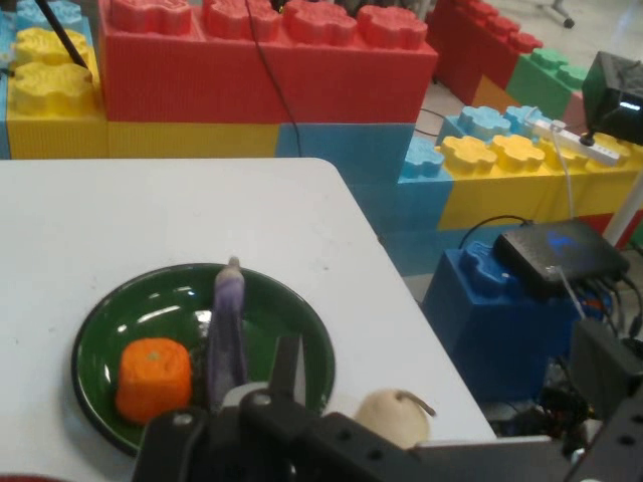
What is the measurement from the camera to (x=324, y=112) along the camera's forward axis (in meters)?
1.16

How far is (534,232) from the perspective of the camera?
1.17m

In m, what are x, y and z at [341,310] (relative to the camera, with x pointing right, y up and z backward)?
(0.020, -0.076, -0.655)

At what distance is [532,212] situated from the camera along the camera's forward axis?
1601 millimetres

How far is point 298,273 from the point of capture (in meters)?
0.69

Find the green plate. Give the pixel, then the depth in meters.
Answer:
(180, 290), 0.607 meters

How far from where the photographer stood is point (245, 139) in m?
1.13

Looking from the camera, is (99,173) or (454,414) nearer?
(454,414)

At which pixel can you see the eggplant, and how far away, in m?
(228, 326), 0.555 m

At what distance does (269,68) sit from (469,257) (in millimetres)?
502

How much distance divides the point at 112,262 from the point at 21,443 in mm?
215

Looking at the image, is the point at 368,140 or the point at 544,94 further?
the point at 544,94

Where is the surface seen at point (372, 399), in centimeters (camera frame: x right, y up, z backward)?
(3.9, -12.5, -47.8)

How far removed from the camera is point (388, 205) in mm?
1387

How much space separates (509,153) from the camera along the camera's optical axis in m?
1.50

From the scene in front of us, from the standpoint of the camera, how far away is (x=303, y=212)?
778mm

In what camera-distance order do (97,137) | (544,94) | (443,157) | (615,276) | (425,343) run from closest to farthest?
(425,343) → (97,137) → (615,276) → (443,157) → (544,94)

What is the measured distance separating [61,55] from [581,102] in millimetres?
1554

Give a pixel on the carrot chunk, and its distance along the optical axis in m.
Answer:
(153, 377), 0.484 m

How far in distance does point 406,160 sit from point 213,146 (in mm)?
460

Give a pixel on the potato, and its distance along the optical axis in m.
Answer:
(389, 416), 0.459 m
